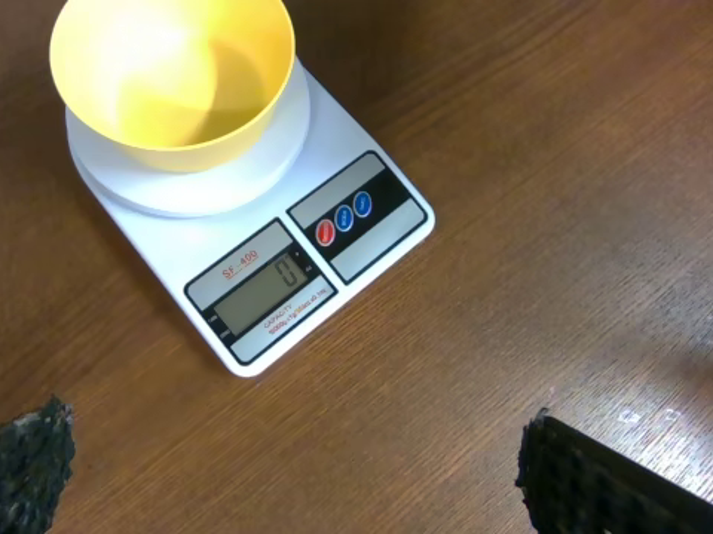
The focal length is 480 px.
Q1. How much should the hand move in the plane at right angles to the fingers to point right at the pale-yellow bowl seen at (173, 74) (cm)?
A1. left 7.6 centimetres, up 5.0 centimetres

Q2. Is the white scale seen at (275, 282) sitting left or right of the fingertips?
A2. left

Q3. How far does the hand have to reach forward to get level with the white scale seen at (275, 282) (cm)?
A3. 17.0 centimetres

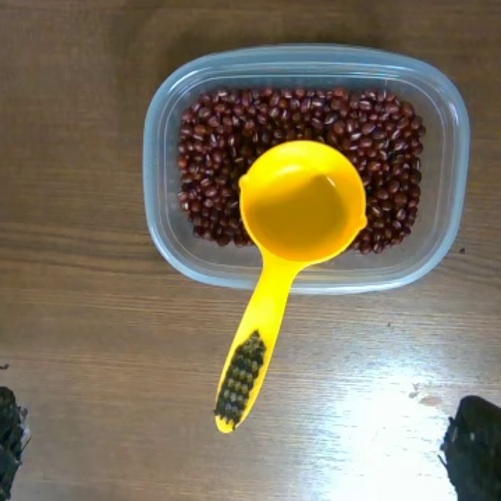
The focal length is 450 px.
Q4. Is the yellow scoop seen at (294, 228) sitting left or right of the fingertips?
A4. right

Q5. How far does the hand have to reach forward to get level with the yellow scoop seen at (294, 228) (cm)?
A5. 14.7 centimetres

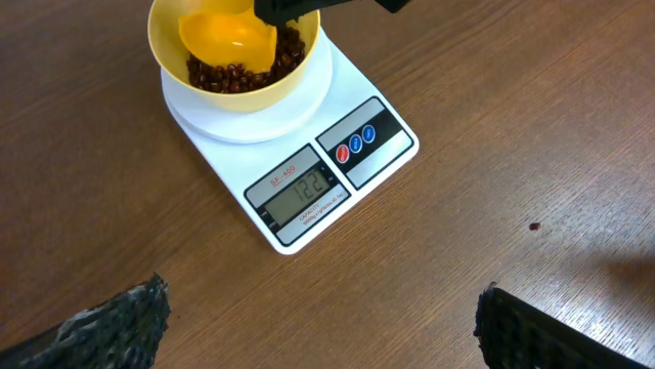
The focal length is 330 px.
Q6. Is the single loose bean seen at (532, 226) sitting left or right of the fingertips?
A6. right

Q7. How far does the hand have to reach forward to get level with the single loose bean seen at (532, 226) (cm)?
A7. 17.3 centimetres

